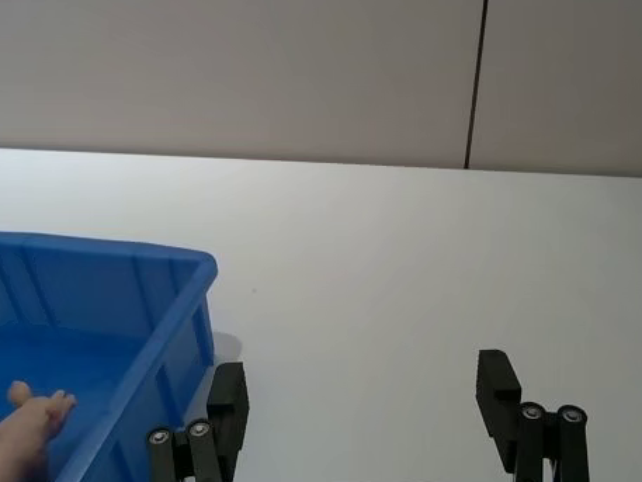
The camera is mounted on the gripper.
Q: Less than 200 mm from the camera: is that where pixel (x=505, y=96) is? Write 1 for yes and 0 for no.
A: 0
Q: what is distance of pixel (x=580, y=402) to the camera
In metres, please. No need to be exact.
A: 0.33 m
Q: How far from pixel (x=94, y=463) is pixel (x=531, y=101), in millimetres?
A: 482 mm
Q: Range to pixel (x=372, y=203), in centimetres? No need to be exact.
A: 52 cm
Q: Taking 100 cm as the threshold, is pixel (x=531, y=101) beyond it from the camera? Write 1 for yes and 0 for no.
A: 0
